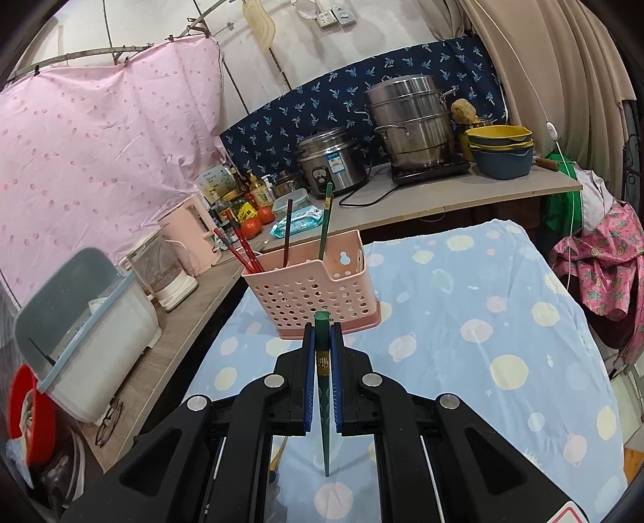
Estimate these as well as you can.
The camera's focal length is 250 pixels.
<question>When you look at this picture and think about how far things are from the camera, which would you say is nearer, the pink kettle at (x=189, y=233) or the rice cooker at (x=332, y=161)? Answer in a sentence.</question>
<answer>In this photo, of the pink kettle at (x=189, y=233) and the rice cooker at (x=332, y=161), the one closer to the camera is the pink kettle.</answer>
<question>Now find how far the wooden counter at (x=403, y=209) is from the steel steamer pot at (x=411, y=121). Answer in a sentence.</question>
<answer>The real-world distance between the steel steamer pot at (x=411, y=121) and the wooden counter at (x=403, y=209) is approximately 30.3 cm.</answer>
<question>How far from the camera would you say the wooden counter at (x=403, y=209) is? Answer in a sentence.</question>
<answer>Looking through the camera, the wooden counter at (x=403, y=209) is about 66.2 cm away.</answer>
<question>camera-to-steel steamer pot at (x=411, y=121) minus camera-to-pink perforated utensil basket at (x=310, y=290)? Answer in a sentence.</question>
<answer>The front-to-back separation from the pink perforated utensil basket at (x=310, y=290) back to the steel steamer pot at (x=411, y=121) is 28.3 cm.</answer>
